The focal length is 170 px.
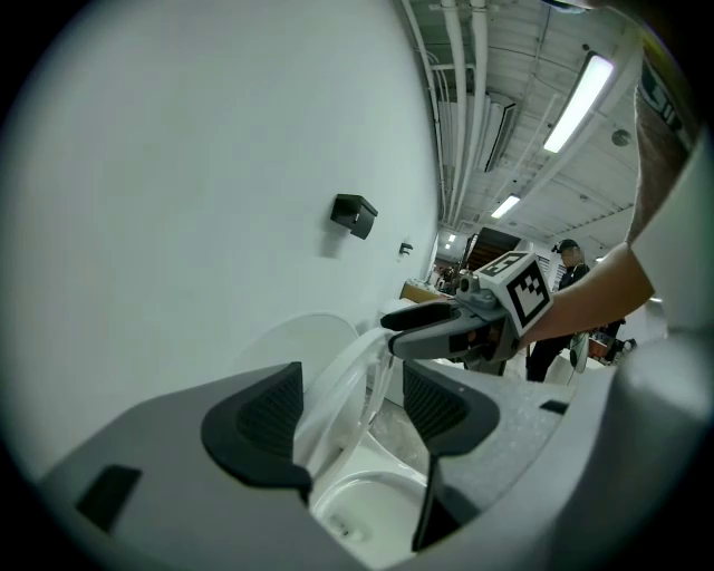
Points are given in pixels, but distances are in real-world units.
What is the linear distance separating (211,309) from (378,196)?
2.945 feet

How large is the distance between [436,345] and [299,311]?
566mm

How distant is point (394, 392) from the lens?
105.3 centimetres

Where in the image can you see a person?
(569, 293)

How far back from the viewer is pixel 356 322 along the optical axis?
121.8cm

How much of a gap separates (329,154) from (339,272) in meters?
0.494

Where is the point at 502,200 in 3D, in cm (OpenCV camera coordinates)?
(294.8, -171.8, 260.1)

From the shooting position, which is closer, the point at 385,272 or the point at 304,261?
the point at 304,261

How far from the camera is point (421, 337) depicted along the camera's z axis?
0.527 feet

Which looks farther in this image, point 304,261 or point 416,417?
point 304,261

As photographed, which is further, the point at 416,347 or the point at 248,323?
the point at 248,323

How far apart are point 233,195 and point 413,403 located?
45.1 centimetres

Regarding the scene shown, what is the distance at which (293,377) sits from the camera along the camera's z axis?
0.255ft

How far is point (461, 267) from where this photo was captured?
5.316 meters

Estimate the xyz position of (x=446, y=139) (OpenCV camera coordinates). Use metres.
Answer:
(1.113, -1.814, 1.582)

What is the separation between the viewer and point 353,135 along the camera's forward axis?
52.2 cm

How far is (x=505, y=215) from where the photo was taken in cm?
303.2

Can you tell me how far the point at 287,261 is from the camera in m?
0.497
